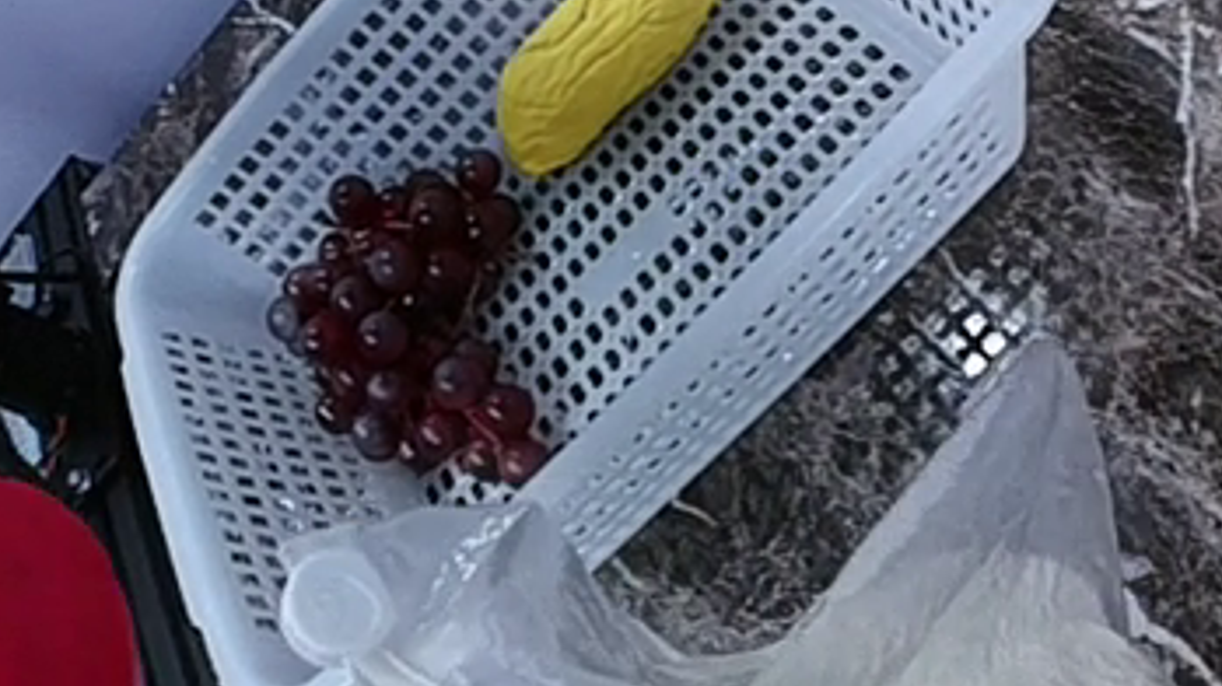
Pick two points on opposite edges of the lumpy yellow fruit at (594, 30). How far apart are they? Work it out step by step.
Actual size ≈ 4.9 cm
Opposite edges: (563, 0), (650, 86)
Size in the image = √((650 - 563)² + (86 - 0)²) = 122 px
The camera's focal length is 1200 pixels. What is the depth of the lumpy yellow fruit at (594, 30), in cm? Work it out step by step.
Depth = focal length × actual size / size in the image = 1200 × 4.9 / 122 = 48.2 cm
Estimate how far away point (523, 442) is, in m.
0.441
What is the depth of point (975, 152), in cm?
34.8
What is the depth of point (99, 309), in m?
0.714
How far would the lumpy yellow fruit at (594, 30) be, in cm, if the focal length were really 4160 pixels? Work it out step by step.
Depth = focal length × actual size / size in the image = 4160 × 4.9 / 122 = 167.1 cm
